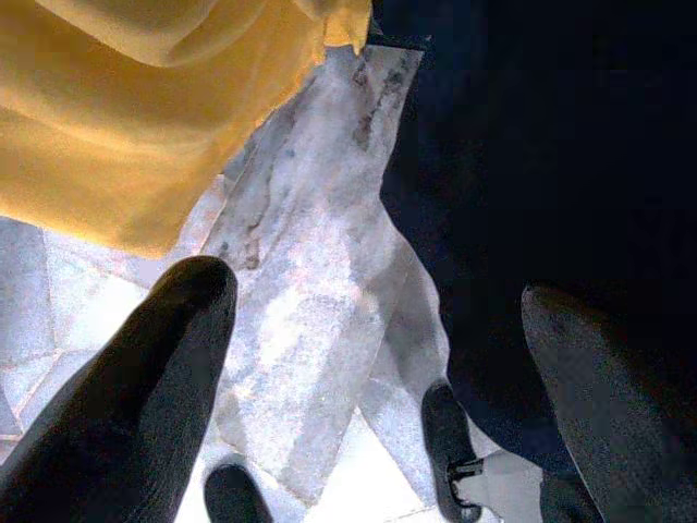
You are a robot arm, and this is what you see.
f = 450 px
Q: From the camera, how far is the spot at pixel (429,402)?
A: Roughly 64.2 centimetres from the viewpoint.
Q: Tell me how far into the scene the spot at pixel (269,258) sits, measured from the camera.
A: That's 66.1 centimetres.
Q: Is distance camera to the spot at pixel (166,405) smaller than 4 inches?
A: Yes
